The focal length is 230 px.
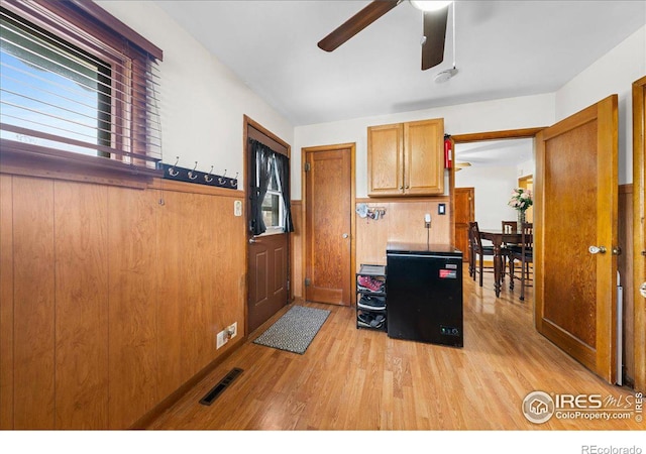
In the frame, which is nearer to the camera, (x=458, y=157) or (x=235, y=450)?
(x=235, y=450)

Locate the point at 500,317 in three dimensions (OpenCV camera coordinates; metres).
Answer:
(2.06, 1.05, 2.71)

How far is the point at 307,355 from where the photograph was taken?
6.59 ft

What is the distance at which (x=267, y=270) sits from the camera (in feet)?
8.87

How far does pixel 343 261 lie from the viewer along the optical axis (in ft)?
10.3

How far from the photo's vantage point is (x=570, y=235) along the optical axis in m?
1.97

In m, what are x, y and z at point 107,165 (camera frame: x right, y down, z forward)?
(-1.01, -0.29, 1.09)

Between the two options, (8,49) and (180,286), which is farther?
(180,286)

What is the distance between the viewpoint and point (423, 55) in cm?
147

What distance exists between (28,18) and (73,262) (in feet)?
3.29

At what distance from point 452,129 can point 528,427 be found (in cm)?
269

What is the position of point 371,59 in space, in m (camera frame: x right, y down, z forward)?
(0.40, -1.36, 1.89)

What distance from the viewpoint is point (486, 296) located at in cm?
342

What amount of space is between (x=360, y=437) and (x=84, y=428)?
4.34ft

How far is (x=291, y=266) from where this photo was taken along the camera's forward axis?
327 centimetres

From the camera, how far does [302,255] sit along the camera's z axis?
10.7 feet

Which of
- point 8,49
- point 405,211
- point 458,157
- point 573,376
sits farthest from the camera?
point 458,157

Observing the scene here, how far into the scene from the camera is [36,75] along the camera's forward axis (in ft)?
3.12

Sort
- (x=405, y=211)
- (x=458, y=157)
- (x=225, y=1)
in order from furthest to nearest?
(x=458, y=157)
(x=405, y=211)
(x=225, y=1)

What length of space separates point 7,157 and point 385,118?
3057 mm

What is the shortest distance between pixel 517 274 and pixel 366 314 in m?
3.68

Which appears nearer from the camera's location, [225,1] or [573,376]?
[225,1]

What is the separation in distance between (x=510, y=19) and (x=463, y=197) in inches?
193
